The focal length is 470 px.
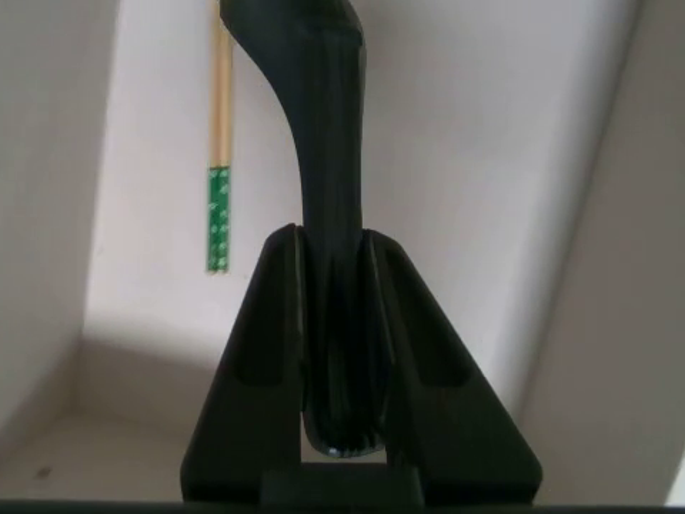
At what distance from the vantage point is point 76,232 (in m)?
0.302

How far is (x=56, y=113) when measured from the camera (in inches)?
10.09

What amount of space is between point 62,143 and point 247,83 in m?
0.127

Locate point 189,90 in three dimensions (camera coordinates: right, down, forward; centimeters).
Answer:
(-10.8, -11.7, 31.8)

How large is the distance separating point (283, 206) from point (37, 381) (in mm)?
202

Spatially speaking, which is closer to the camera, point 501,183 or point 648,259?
point 648,259

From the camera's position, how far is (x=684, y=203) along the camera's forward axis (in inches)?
8.90

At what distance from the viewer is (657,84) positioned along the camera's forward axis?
0.261 metres

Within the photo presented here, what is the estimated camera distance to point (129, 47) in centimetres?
30.7

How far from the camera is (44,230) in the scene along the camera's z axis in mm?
268

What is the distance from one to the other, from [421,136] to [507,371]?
17.4 cm

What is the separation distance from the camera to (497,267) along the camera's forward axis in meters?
0.337

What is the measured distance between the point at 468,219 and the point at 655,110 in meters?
0.118

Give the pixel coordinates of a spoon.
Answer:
[326,129]

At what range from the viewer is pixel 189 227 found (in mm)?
329

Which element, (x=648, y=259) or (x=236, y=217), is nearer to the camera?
(x=648, y=259)

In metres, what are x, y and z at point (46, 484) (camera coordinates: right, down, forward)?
(-0.179, 0.138, 0.264)

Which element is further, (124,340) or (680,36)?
(124,340)
